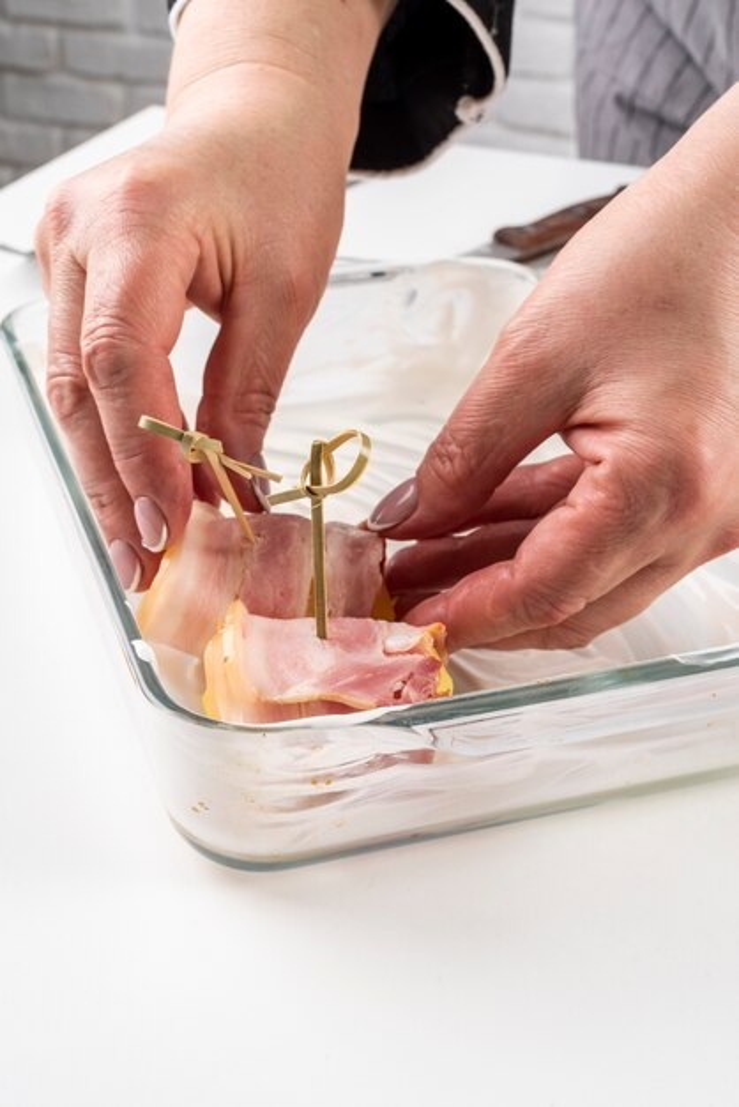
| the wooden knife handle near 550,229–point 536,869 distance | 345 millimetres |
| point 82,494–point 29,496 distance | 103 millimetres |
| the wooden knife handle distance from lens | 795 millimetres |
| point 29,496 distance from viewpoint | 661 millimetres |
| depth reading for point 82,494 | 563 millimetres |
| point 695,294 distance to camera | 516 millimetres |
